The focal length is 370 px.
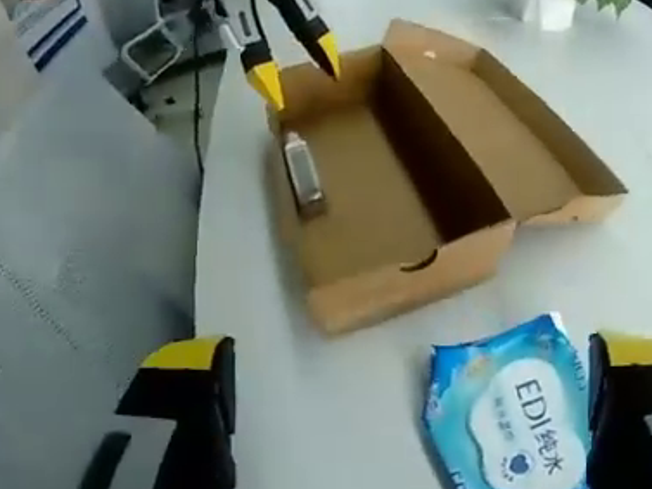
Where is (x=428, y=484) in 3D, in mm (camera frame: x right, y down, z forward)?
(62, 184, 223)

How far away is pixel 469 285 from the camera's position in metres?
0.294

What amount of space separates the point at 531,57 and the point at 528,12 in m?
0.158

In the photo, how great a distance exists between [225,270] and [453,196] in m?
0.236

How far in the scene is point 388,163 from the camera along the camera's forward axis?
0.397 meters

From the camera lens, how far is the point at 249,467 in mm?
255

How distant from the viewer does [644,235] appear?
275 mm

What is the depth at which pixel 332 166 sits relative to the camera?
16.15 inches

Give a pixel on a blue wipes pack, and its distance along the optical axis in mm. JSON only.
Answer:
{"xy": [524, 438], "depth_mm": 197}

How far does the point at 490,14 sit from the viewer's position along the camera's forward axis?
591 mm

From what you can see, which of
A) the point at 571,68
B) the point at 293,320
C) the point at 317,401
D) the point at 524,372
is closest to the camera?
the point at 524,372

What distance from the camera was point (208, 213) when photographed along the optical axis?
413 mm

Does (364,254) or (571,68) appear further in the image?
(571,68)

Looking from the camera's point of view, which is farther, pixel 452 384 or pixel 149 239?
pixel 149 239

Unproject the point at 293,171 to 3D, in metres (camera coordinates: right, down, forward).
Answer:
(-0.036, -0.076, 0.381)

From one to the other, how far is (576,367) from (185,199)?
43.6cm

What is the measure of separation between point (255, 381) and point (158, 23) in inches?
69.27

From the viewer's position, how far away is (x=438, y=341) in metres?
0.283
